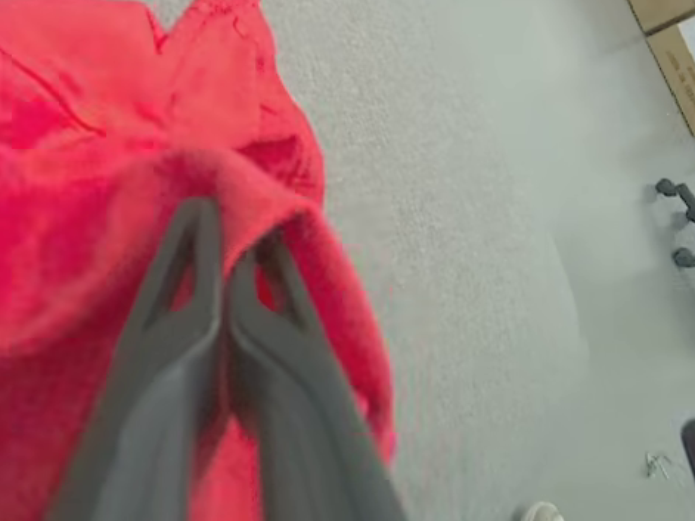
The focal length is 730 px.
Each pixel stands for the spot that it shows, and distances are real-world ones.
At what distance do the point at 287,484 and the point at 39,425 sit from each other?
7.3 centimetres

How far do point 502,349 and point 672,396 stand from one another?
1.802 meters

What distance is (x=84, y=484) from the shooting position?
0.061 meters

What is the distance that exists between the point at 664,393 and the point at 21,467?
6.923 ft

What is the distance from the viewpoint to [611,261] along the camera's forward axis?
2099 mm

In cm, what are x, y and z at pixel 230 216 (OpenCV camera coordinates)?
(-1.6, -0.6, 9.9)

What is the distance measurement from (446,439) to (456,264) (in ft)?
0.315

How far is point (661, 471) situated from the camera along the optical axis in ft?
5.954

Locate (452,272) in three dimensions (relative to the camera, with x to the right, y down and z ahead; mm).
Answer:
(54, 5, 404)

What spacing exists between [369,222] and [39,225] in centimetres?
22.8

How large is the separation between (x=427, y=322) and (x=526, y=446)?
0.428 feet

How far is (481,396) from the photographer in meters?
0.404

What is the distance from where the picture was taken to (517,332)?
469 mm

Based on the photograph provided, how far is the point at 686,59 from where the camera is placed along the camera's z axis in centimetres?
360.8

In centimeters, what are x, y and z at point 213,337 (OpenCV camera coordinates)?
(-1.5, 0.9, 8.1)

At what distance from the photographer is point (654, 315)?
2.215 meters

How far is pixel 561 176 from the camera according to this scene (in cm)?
203.3

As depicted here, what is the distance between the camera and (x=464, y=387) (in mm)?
387
